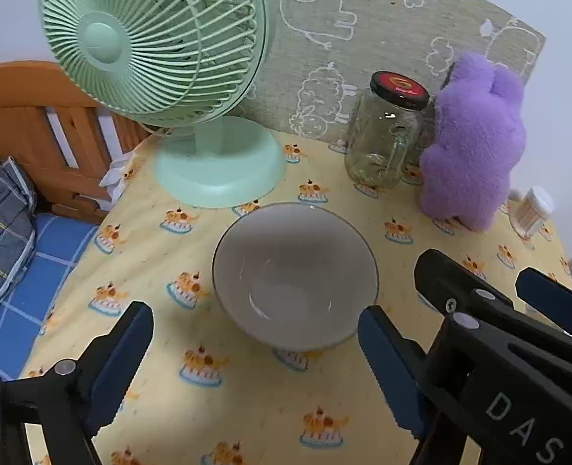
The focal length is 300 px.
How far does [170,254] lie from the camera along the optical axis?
0.962ft

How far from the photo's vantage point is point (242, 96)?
21.2 cm

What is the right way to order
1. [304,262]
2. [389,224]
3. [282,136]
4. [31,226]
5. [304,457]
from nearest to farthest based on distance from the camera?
[304,457], [304,262], [389,224], [282,136], [31,226]

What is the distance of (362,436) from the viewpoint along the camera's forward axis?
0.693ft

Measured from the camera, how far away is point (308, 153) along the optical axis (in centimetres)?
41.0

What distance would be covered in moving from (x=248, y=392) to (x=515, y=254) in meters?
0.404

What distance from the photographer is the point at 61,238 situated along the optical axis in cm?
59.6

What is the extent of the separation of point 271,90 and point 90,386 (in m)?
0.420

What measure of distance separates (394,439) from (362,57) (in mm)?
424

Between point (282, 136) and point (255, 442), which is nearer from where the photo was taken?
point (255, 442)

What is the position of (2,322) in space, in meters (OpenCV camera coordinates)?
(-0.646, 0.219, 0.448)

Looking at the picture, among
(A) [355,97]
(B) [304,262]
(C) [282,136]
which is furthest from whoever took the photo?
(C) [282,136]

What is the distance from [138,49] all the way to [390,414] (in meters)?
0.345

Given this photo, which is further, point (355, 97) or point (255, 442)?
point (355, 97)

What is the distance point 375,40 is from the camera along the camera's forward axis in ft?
1.035

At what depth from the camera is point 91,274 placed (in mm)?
263

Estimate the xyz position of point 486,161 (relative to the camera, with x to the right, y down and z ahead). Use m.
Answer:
(0.242, -0.082, 0.298)

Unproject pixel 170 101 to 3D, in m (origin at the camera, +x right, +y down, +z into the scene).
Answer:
(-0.085, -0.098, 0.199)

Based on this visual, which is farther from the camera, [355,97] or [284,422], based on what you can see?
[355,97]

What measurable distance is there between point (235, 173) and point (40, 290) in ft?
1.812

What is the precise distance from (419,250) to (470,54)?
261 millimetres

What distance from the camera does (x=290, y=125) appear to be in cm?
44.2

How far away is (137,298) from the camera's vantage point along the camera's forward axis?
10.18 inches
